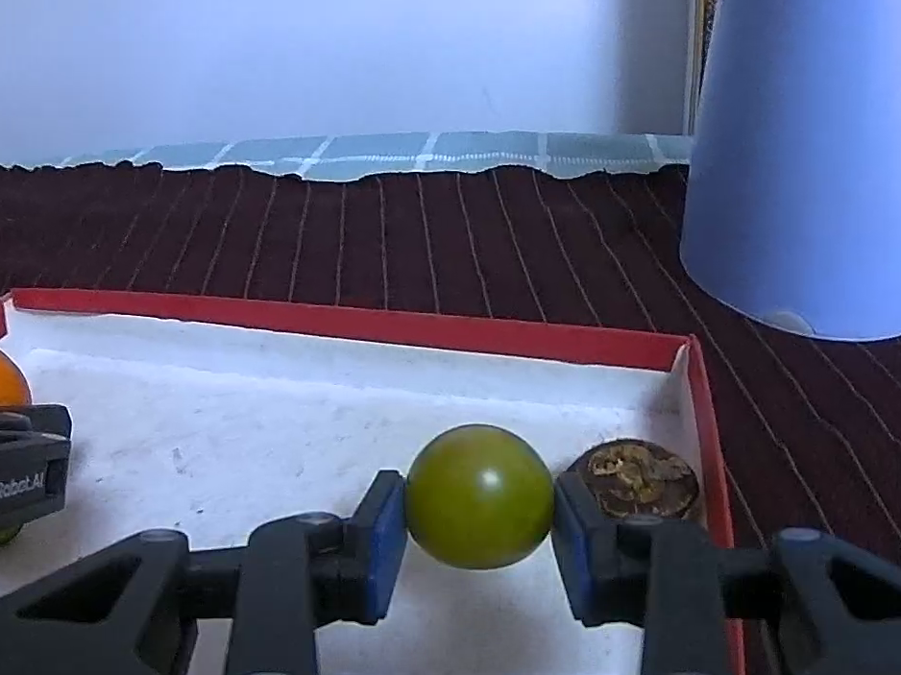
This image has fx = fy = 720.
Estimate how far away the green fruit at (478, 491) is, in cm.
14.0
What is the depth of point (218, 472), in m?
0.25
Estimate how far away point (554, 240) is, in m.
0.41
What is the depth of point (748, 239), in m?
0.33
